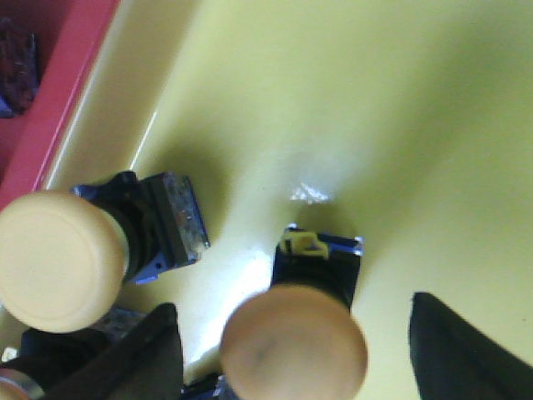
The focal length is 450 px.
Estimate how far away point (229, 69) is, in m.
0.181
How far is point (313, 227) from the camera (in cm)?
18.2
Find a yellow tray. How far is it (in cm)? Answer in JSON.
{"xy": [418, 128], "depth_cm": 17.2}
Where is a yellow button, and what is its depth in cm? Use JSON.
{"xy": [63, 248], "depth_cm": 11.4}
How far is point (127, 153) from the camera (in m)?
0.188
